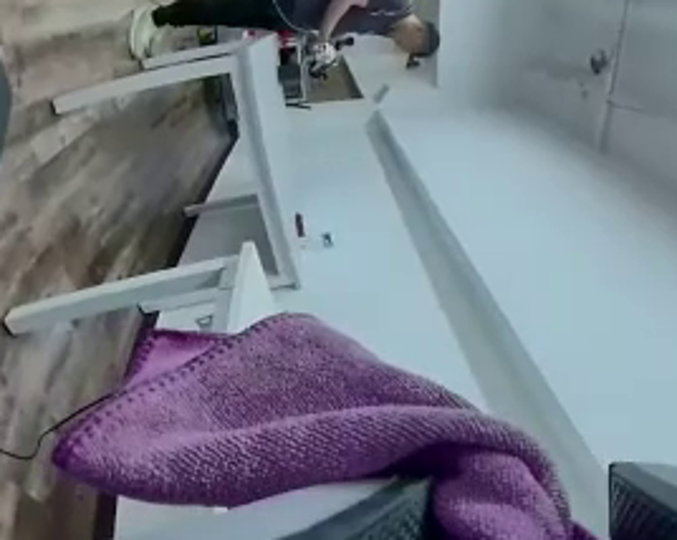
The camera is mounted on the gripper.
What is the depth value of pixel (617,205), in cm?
171.3
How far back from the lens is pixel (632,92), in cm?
214.5
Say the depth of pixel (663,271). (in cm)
120.5
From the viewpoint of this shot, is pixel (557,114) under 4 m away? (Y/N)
Y
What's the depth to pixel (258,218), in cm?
240.7
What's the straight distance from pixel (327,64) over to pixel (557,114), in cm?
343.8
